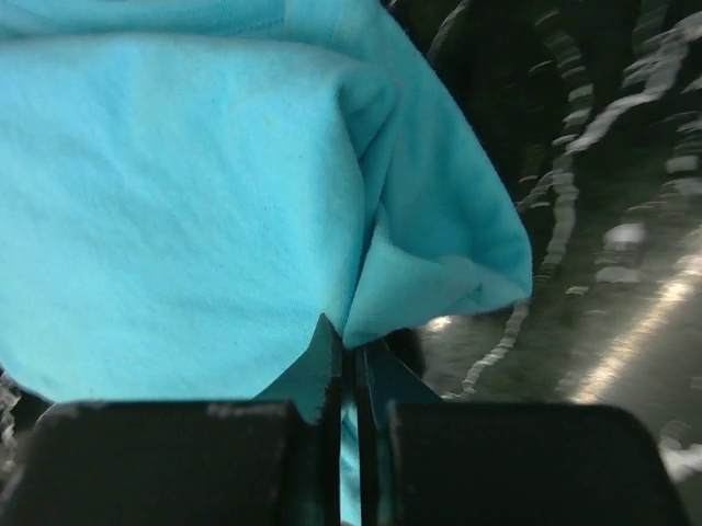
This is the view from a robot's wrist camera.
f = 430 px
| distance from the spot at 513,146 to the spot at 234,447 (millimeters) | 113 |
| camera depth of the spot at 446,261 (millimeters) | 121 |
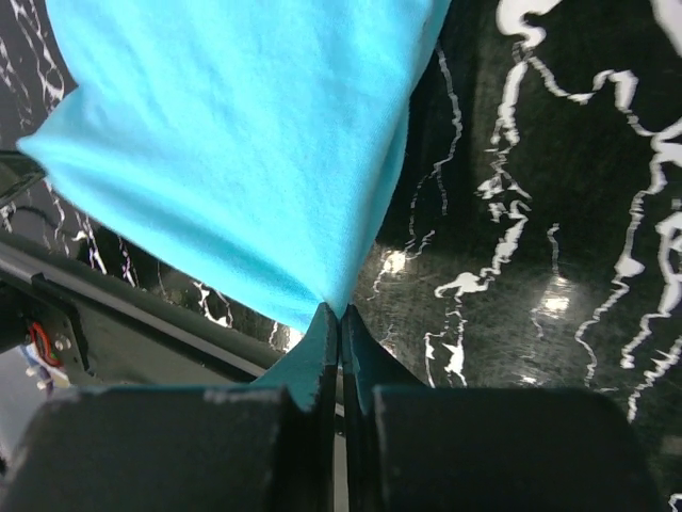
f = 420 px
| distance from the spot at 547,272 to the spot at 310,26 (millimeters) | 124 |
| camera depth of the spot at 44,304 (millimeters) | 380 |
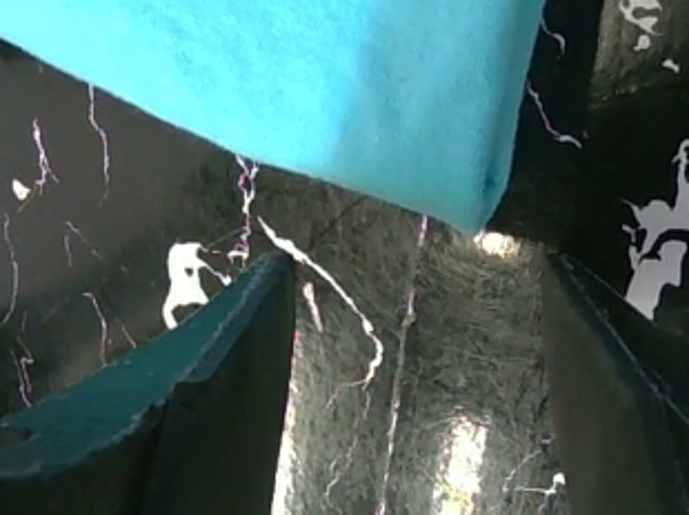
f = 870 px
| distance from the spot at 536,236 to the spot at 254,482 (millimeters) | 63 |
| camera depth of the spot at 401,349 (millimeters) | 177 |
